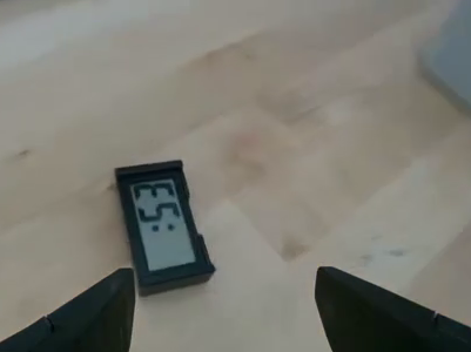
Question: Verify: TCP axis passes within 1 centimetre of the grey display at (161, 225). Return a boolean.
Answer: false

Question: Along the approach vector, what's the offset from the TCP to the grey display at (161, 225)? Tell me briefly.
Answer: The approach depth from the fingertips to the grey display at (161, 225) is about 7.0 centimetres.

